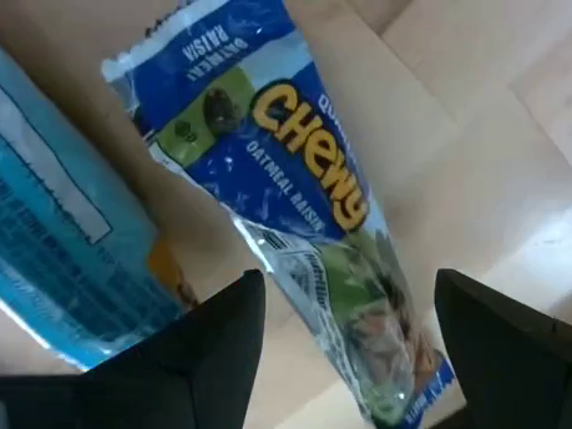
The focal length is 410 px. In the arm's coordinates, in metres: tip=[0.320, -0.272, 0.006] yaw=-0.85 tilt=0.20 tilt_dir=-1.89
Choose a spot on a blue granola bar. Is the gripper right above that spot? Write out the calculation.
Blue granola bar: at (299, 213)
Where the gripper would land: (361, 291)
Error right in the image ≈ -0.016 m
Error up in the image ≈ 0.030 m
Image right, in the arm's axes = (cos(yaw), sin(yaw)) = (cos(-0.85), sin(-0.85)) = (0.660, -0.751)
Image up, in the arm's axes = (-sin(yaw), cos(yaw)) = (0.751, 0.660)
Move = error right · image right + error up · image up = -0.016 · (0.660, -0.751) + 0.030 · (0.751, 0.660) = (0.012, 0.032) m
Goal = tip + move = (0.320, -0.272) + (0.012, 0.032) = (0.332, -0.240) m
Length of the move = √(0.012² + 0.032²) = 0.034 m
Lined up (within 0.02 m)? 0.034 ≥ 0.02, so no
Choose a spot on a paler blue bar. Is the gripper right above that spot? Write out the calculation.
Paler blue bar: at (13, 213)
Where the gripper would land: (361, 291)
Error right in the image ≈ -0.070 m
Error up in the image ≈ 0.035 m
Image right, in the arm's axes = (cos(yaw), sin(yaw)) = (cos(-0.85), sin(-0.85)) = (0.660, -0.751)
Image up, in the arm's axes = (-sin(yaw), cos(yaw)) = (0.751, 0.660)
Move = error right · image right + error up · image up = -0.070 · (0.660, -0.751) + 0.035 · (0.751, 0.660) = (-0.020, 0.076) m
Goal = tip + move = (0.320, -0.272) + (-0.020, 0.076) = (0.300, -0.196) m
Length of the move = √((-0.020)² + 0.076²) = 0.079 m
Lined up (within 0.02 m)? 0.079 ≥ 0.02, so no
